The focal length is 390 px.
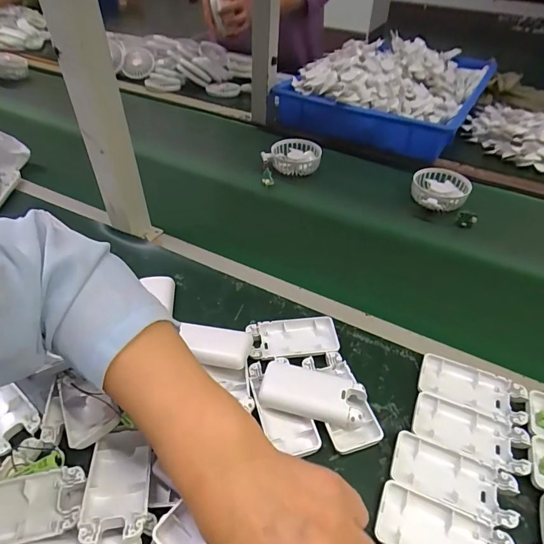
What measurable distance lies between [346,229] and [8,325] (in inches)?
17.19

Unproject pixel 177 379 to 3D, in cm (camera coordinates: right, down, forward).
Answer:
(-6.2, 7.1, 26.1)

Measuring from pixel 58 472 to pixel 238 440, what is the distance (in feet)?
0.528

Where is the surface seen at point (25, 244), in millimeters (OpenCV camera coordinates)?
(-164, -18, 262)

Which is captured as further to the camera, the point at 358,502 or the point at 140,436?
the point at 140,436

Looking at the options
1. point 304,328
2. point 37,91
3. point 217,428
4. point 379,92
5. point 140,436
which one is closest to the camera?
point 217,428

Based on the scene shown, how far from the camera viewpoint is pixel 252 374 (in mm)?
386

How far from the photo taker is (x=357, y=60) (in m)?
0.829

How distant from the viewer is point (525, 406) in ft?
1.211

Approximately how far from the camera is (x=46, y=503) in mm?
299

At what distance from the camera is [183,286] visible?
491 mm

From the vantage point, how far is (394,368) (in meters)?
0.406

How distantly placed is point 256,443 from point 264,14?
2.328 ft

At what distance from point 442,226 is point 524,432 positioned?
1.125 ft

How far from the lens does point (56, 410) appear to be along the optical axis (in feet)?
1.188

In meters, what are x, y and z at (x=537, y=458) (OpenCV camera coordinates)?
(0.226, 0.158, 0.335)

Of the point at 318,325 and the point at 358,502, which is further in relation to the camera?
the point at 318,325

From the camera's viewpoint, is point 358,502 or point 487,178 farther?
point 487,178

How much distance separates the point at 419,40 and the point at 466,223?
0.642 metres

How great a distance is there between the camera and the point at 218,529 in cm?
22.0

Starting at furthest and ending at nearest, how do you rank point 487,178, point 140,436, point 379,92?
point 379,92
point 487,178
point 140,436

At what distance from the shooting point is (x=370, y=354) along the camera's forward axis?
0.418m

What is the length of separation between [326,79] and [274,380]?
0.634m
